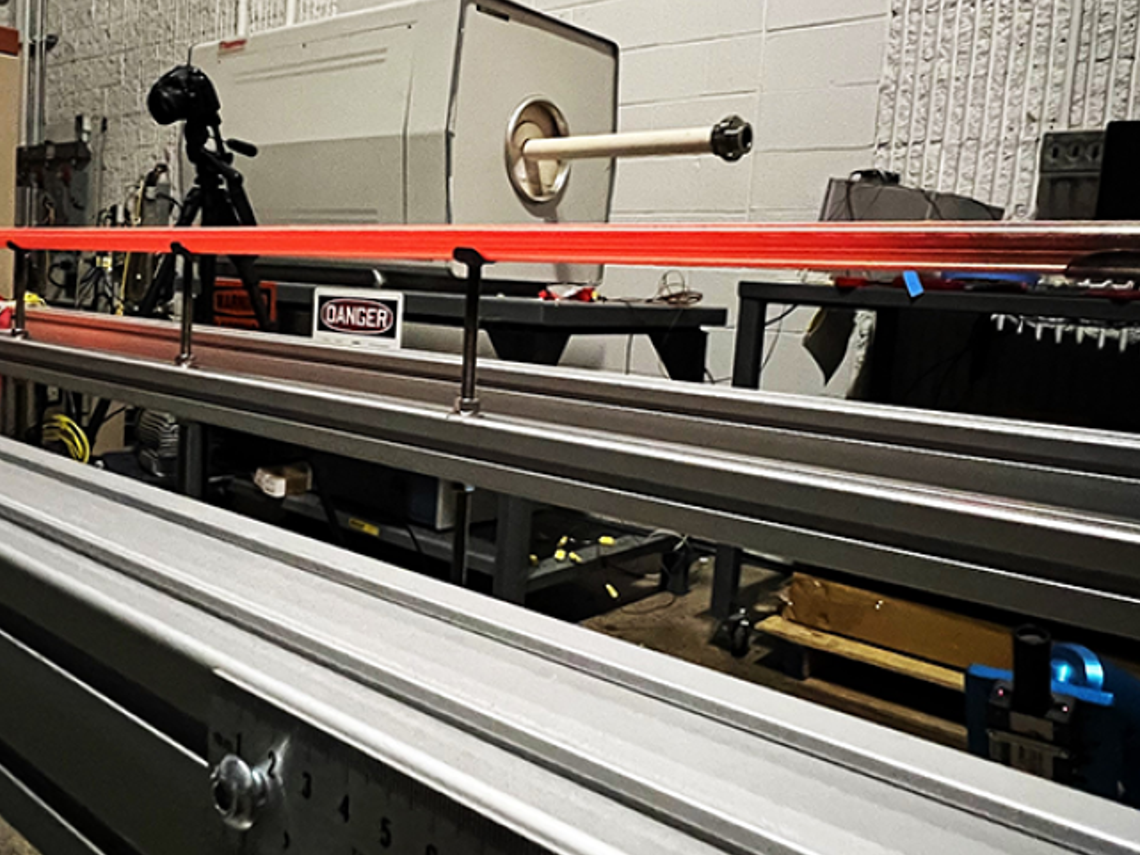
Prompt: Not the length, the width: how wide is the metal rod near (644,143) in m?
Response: 0.03m

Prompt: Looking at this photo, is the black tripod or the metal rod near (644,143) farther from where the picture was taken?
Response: the black tripod

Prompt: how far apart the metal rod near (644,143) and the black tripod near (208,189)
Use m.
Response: 0.92m

